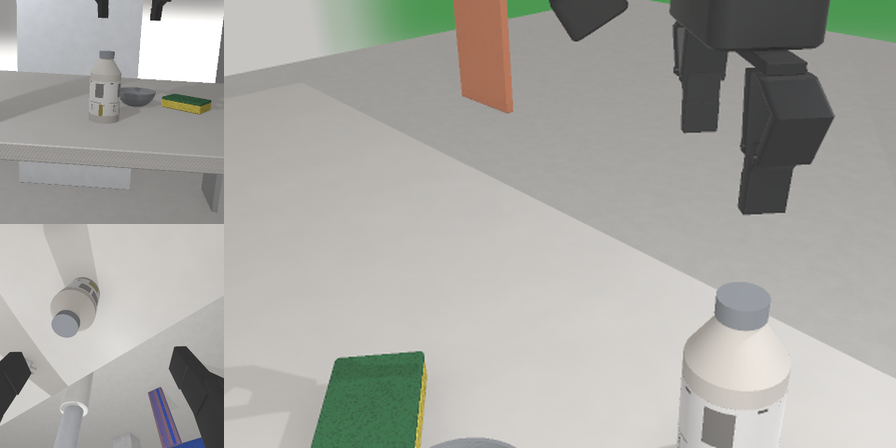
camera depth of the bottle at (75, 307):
17.2 centimetres
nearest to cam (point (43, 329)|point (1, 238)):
Point (1, 238)
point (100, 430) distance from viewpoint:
224.0 centimetres
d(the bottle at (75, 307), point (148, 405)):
204.9 centimetres
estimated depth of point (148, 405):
190.3 centimetres
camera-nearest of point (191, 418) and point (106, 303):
Point (106, 303)
